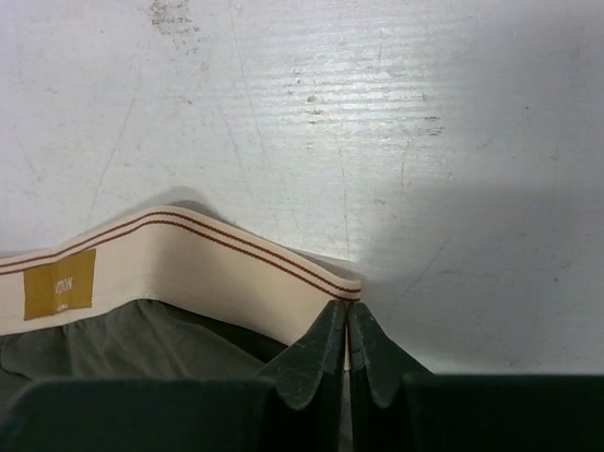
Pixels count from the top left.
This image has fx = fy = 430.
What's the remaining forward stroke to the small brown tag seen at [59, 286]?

2.5 cm along the approach axis.

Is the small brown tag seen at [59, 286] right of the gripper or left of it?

That's left.

